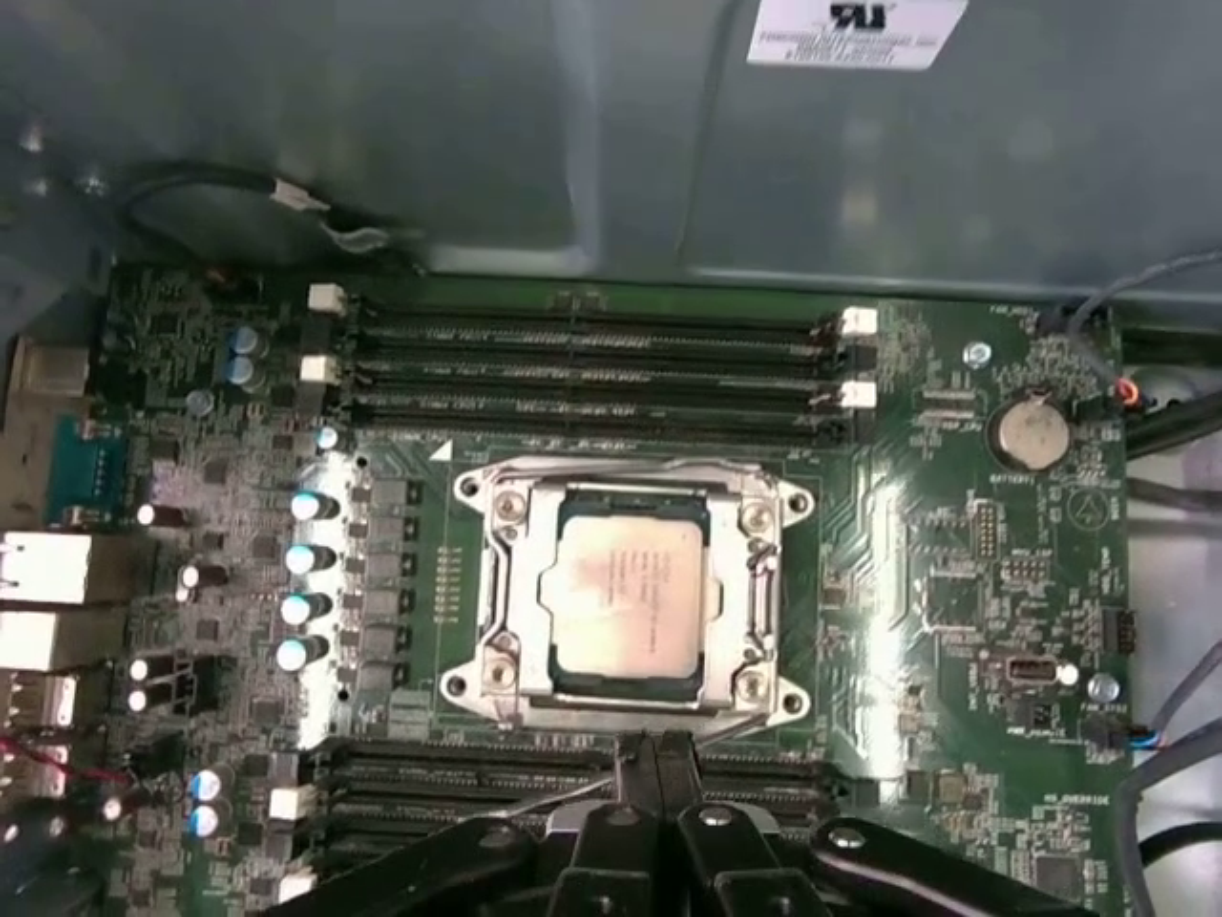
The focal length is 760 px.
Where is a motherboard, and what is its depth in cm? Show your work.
Position in the image: (468, 530)
Opposite edges: (138, 591), (1125, 591)
Apparent size = 1125 − 138 = 987 px
True size ≈ 28.3 cm
Depth = focal length × true size / apparent size = 760 × 28.3 / 987 = 21.8 cm
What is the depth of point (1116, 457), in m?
0.22
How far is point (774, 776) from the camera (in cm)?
20.6
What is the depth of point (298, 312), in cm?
22.5
